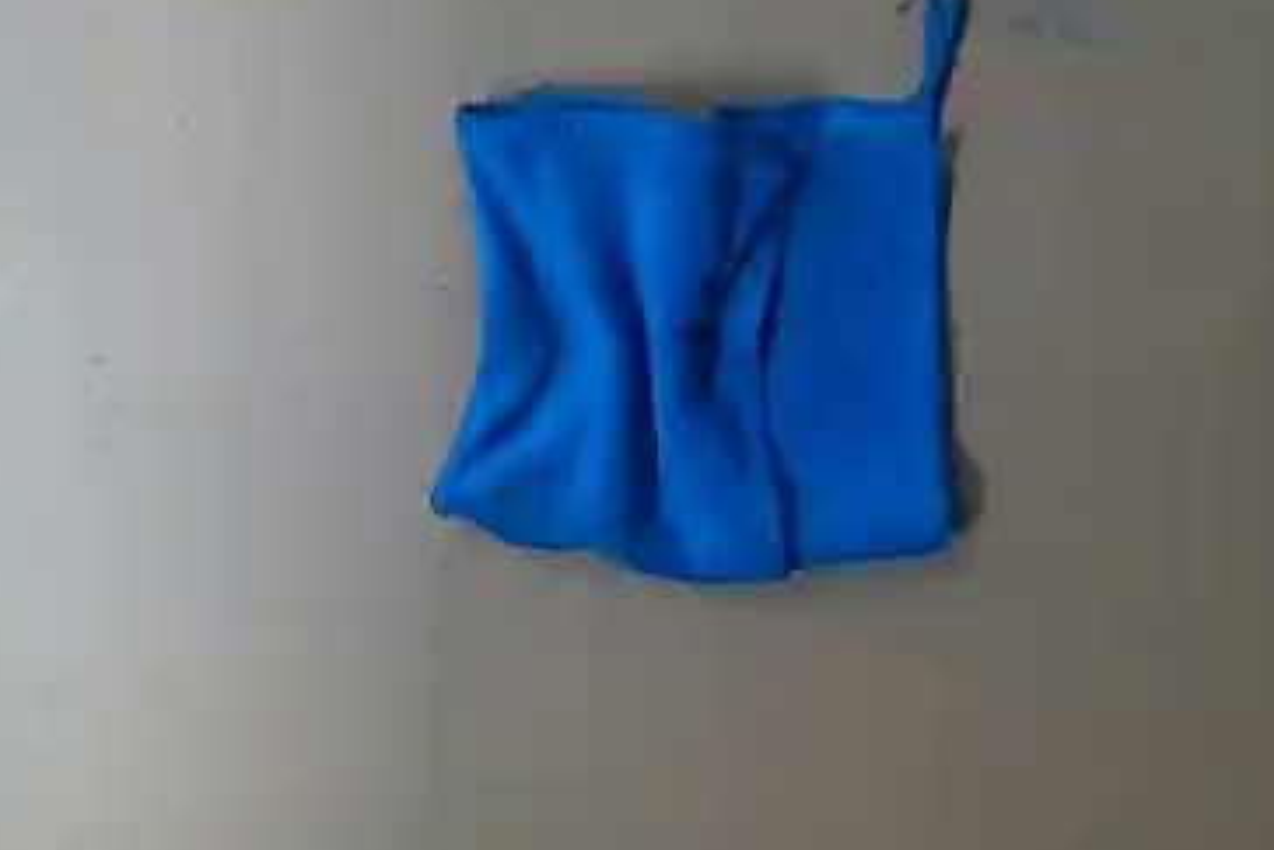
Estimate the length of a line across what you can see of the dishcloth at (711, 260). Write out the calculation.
Real span ≈ 14.3 cm
Edges: (477, 257), (946, 264)
Span in the image = sqrt((946 - 477)^2 + (264 - 257)^2) = 469 px
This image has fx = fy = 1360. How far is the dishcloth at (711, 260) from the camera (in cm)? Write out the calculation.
Distance from the camera = focal length * real span / span in the image = 1360 * 14.3 / 469 = 41.5 cm
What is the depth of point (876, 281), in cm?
41.5
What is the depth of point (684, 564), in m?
0.433
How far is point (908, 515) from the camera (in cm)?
42.4
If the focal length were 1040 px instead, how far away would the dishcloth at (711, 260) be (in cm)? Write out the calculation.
Distance from the camera = focal length * real span / span in the image = 1040 * 14.3 / 469 = 31.7 cm
